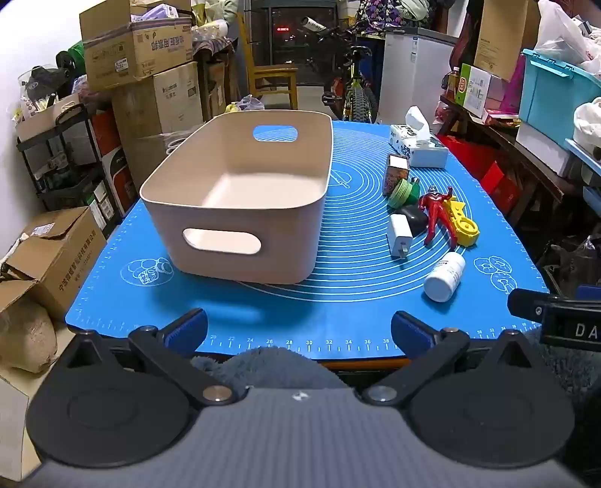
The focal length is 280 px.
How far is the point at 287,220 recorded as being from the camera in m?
0.241

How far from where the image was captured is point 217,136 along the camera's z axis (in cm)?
44.5

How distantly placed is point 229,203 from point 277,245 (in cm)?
21.3

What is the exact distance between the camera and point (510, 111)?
789mm

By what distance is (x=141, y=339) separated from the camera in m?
0.078

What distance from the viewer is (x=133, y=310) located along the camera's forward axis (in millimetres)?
287

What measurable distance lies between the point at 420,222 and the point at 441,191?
6.18 inches

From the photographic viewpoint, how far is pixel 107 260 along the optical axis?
1.129 ft

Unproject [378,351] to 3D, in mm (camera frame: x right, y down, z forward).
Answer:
(76, 106, 258)

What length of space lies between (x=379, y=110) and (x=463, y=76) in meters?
1.081

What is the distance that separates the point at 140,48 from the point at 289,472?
1.117m

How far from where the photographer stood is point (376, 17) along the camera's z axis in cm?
157.1

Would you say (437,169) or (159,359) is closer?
(159,359)

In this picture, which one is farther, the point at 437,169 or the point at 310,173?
the point at 437,169

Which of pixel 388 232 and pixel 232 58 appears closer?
pixel 388 232

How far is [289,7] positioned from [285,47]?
0.516 m

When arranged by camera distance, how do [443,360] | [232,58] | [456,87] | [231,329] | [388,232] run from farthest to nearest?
[232,58]
[456,87]
[388,232]
[231,329]
[443,360]

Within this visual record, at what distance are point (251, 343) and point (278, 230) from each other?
116mm

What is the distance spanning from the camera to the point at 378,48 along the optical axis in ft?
5.703

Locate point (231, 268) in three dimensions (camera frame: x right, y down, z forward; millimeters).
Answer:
(-76, 25, 298)

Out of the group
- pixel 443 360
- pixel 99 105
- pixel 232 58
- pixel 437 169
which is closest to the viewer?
pixel 443 360

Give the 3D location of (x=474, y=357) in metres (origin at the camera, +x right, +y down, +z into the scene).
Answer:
(0.060, 0.039, 0.078)

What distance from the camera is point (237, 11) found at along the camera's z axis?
1.404m
